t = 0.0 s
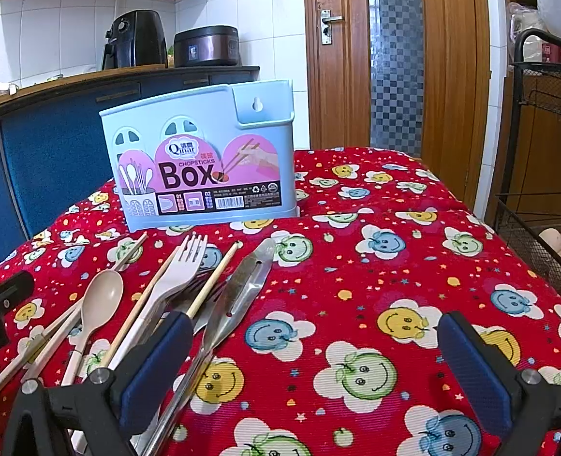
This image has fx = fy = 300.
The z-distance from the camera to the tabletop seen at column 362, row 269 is 7.9 in.
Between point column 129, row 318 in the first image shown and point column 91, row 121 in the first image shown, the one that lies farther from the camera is point column 91, row 121 in the first image shown.
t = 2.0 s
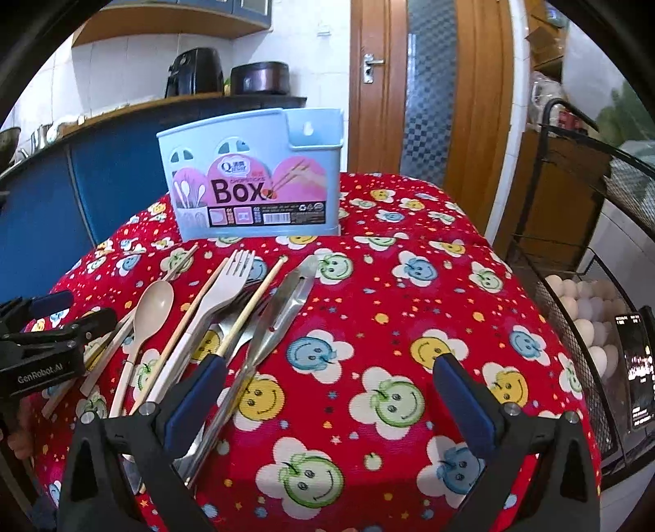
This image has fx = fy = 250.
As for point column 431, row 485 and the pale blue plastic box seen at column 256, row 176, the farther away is the pale blue plastic box seen at column 256, row 176.
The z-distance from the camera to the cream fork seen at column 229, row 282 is 6.7 in.
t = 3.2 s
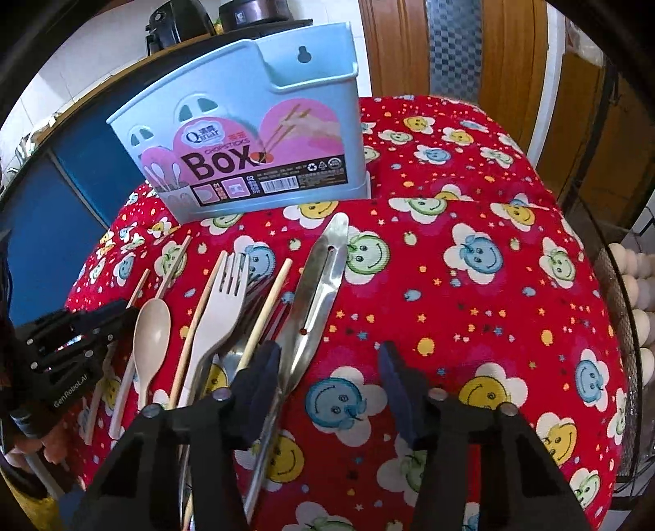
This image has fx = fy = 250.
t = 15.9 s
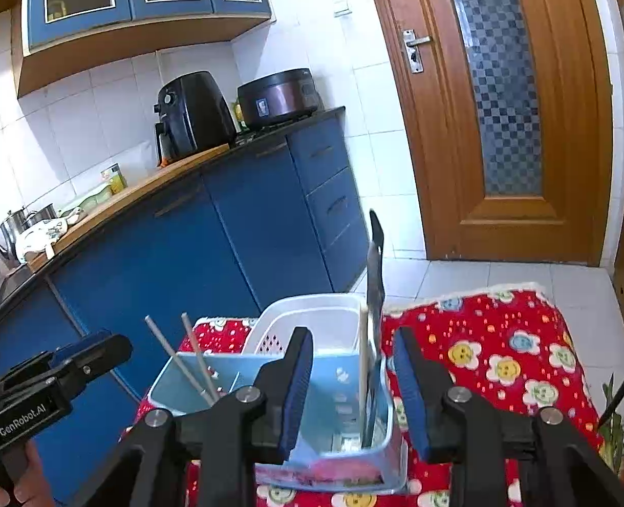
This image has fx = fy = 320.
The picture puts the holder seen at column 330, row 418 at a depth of 9.8 in.
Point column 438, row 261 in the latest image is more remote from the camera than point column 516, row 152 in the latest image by 17.6 in.
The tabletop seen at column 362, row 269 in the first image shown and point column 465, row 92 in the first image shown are 52.2 in apart.
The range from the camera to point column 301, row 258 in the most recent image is 44.9 in.
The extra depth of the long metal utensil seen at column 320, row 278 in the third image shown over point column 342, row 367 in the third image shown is 1.0 in.
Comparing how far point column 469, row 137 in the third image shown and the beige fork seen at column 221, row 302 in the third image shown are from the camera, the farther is point column 469, row 137 in the third image shown.
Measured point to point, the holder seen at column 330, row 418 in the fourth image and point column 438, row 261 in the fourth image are 52.4 in apart.
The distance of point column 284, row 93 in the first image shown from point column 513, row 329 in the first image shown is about 10.9 in.
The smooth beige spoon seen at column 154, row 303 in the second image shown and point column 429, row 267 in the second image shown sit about 9.3 in from each other.
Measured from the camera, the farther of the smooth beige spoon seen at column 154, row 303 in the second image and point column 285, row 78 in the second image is point column 285, row 78 in the second image.
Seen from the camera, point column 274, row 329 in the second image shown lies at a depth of 6.3 in.
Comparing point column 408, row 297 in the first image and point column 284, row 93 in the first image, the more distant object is point column 284, row 93 in the first image.
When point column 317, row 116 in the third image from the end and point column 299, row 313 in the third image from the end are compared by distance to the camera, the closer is point column 299, row 313 in the third image from the end.
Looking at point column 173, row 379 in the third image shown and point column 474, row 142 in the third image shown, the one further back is point column 474, row 142 in the third image shown.
